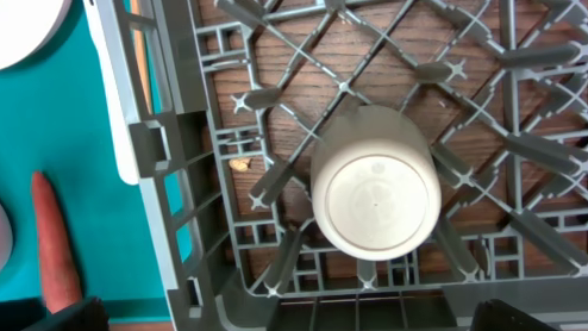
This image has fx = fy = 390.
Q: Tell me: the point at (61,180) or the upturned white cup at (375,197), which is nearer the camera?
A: upturned white cup at (375,197)
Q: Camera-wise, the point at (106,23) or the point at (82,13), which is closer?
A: point at (106,23)
